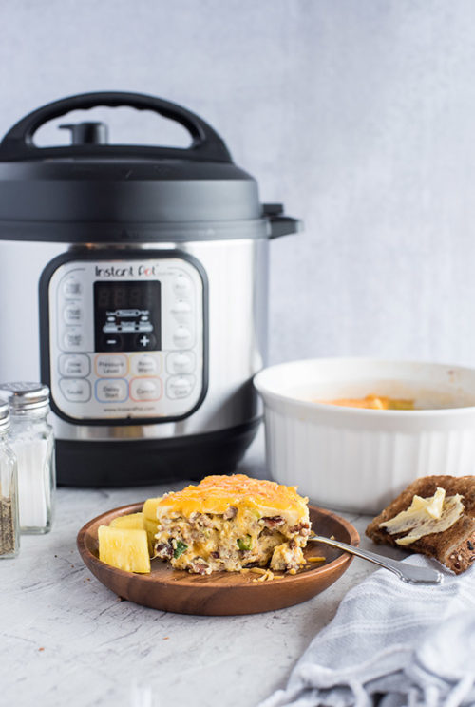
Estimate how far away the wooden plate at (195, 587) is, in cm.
70.9
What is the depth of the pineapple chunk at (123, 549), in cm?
74.6
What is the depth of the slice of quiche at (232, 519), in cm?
75.3
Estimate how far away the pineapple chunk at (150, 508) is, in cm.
81.5
